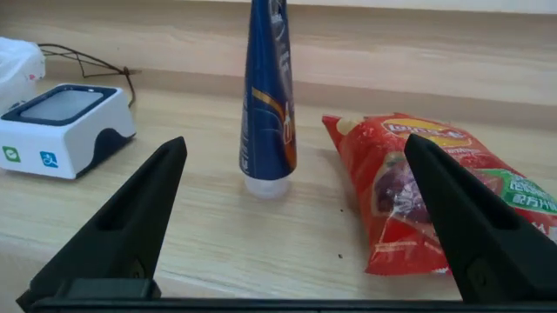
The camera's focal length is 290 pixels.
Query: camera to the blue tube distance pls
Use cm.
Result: 21.0
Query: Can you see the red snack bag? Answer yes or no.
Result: yes
